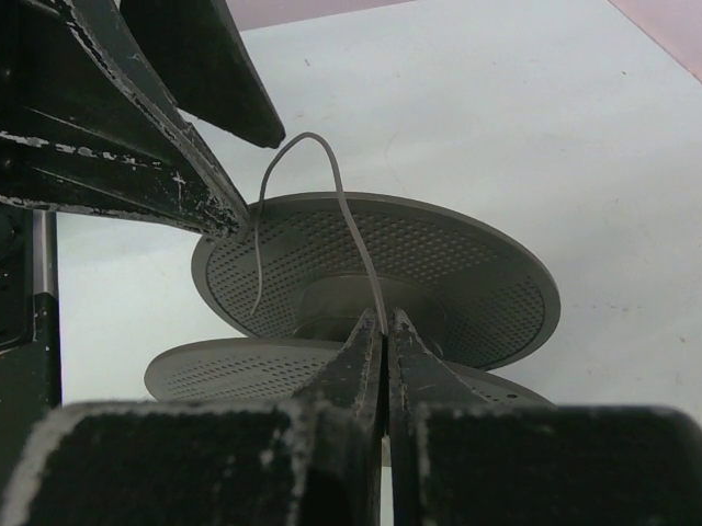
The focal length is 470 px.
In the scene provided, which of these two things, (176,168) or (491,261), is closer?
(176,168)

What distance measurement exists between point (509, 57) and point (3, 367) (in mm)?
583

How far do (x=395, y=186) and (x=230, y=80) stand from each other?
0.256 meters

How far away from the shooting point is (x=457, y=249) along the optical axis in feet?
0.647

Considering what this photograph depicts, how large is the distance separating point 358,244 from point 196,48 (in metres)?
0.106

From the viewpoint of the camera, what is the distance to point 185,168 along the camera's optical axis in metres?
0.156

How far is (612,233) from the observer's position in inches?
16.20

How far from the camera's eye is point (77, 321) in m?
0.381

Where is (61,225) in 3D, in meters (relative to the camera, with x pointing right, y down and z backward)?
(-0.253, -0.033, -0.432)

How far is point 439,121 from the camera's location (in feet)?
1.625

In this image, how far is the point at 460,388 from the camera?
0.274ft

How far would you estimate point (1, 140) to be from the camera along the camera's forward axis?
143mm

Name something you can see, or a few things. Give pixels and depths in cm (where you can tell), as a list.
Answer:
- spool (465, 275): 20.7 cm
- thin cable (339, 187)

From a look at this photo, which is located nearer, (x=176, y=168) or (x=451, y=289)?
(x=176, y=168)

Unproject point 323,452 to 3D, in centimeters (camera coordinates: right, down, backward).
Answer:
(-0.2, 1.4, -3.5)

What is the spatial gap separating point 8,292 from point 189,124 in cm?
32.5

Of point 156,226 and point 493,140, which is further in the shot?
point 493,140

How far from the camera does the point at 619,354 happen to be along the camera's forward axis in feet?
1.146
